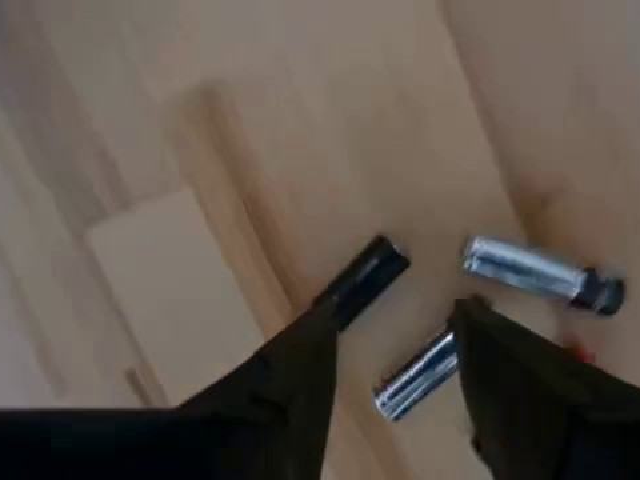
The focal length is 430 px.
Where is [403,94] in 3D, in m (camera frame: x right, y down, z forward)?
(0.025, -0.044, 0.129)

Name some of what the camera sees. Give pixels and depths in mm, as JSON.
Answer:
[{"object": "dark cap", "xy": [607, 296], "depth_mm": 120}]

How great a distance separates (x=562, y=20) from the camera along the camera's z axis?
119 millimetres

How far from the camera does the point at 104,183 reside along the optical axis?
0.147 m

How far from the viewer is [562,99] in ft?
0.403

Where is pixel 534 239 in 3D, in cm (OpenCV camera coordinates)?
(6.7, 0.0, 13.1)

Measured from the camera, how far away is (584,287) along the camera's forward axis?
120 mm

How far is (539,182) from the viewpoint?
0.128m

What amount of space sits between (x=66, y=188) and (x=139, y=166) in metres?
0.027

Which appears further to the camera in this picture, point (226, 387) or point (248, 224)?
point (248, 224)

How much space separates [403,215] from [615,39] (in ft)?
0.260

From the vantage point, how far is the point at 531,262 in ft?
0.401

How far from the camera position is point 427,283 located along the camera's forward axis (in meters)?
0.138

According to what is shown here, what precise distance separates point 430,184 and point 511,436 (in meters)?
0.080

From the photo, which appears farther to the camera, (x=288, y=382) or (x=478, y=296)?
(x=478, y=296)

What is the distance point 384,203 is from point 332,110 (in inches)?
1.29

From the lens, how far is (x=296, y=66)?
0.132 meters
